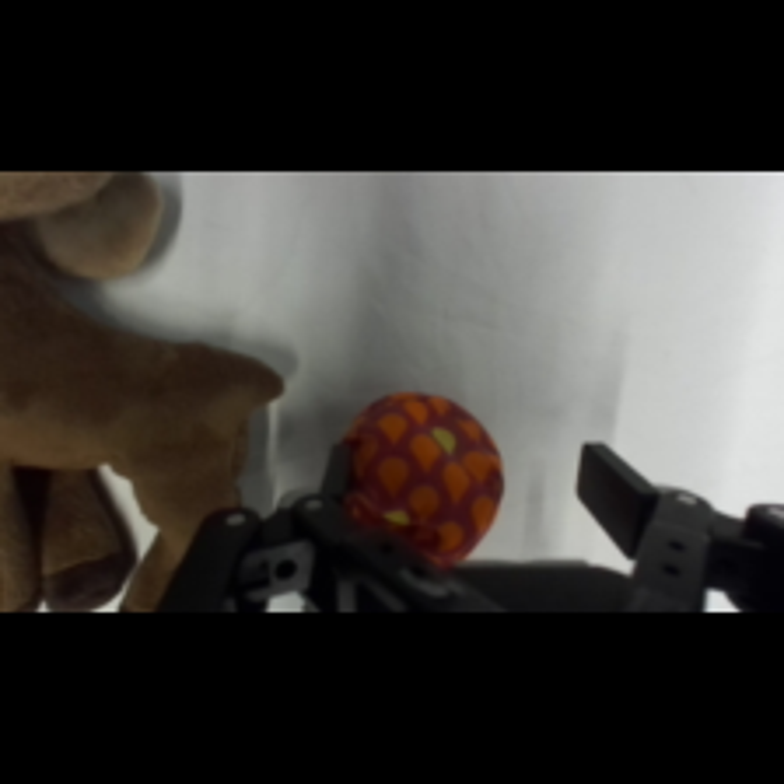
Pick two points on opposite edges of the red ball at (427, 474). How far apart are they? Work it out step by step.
Actual size ≈ 5.4 cm
Edges: (352, 433), (494, 510)
Size in the image = √((494 − 352)² + (510 − 433)²) = 162 px
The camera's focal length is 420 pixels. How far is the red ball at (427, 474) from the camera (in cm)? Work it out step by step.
Distance from the camera = focal length × actual size ÷ size in the image = 420 × 5.4 ÷ 162 = 14.0 cm
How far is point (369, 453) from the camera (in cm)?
14.2
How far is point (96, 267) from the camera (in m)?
0.15
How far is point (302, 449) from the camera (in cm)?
18.1
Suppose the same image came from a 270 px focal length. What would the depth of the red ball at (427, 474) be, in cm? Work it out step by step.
Distance from the camera = focal length × actual size ÷ size in the image = 270 × 5.4 ÷ 162 = 9.0 cm
